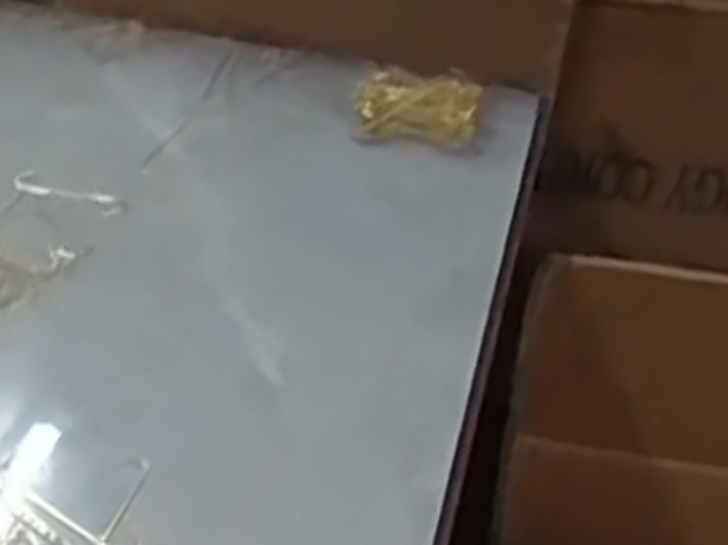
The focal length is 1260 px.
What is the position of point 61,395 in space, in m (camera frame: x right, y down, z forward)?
(-0.127, 0.052, 0.527)

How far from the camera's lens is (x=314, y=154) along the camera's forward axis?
0.709 m

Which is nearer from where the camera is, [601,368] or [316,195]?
[316,195]

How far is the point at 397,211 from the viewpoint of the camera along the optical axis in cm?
66.5

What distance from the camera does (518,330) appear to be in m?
0.800

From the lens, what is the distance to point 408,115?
0.718 m

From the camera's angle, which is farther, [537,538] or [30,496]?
[537,538]

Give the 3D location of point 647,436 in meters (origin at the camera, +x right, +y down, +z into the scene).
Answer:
(0.188, 0.109, 0.849)

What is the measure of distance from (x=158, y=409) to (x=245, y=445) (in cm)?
4.0

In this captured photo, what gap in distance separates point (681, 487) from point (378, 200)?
34.9cm

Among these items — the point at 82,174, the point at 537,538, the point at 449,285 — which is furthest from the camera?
the point at 537,538

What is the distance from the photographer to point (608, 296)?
0.773 meters

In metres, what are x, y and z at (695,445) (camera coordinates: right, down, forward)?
(0.220, 0.115, 0.850)

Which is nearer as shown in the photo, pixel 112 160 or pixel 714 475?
pixel 112 160

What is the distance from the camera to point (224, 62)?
77.5 cm

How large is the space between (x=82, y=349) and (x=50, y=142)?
171 millimetres

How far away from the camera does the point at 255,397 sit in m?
0.554

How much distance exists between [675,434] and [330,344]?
359 mm

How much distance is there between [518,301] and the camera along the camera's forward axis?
0.783 metres

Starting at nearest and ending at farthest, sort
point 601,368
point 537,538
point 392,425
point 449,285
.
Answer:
point 392,425
point 449,285
point 601,368
point 537,538

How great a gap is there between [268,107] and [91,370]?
253 mm

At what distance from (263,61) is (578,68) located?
207 mm

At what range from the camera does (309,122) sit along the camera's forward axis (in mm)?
737
